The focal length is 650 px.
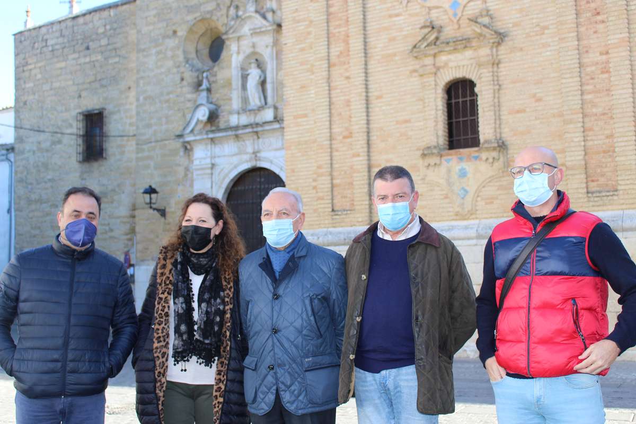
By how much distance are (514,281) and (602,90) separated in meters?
7.69

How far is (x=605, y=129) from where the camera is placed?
9781mm

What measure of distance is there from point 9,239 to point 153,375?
57.8 feet

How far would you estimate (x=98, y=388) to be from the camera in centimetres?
371

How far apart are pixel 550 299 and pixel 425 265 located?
665mm

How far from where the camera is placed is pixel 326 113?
1191cm

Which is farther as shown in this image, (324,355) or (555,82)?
(555,82)

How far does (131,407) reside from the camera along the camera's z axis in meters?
7.12

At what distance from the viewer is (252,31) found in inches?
568

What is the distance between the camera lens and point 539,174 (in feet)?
10.9

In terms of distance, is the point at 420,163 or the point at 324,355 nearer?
the point at 324,355

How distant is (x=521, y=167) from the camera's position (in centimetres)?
339

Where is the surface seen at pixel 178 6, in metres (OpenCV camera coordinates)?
(-3.42, -5.04, 16.02)

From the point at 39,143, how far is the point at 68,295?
53.4ft

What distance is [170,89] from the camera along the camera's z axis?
15984 mm

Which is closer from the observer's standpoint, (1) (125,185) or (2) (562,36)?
(2) (562,36)

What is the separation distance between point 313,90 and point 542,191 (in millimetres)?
9144

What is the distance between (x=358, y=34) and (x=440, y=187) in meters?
3.13

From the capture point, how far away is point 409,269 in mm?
3461

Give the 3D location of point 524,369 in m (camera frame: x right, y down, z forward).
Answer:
(0.98, 0.74, 3.09)

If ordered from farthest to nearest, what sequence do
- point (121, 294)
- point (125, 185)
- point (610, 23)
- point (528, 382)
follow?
point (125, 185), point (610, 23), point (121, 294), point (528, 382)

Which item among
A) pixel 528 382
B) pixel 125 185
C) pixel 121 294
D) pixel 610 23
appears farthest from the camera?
pixel 125 185

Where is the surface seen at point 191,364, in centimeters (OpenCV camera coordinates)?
(-73, 87, 375)
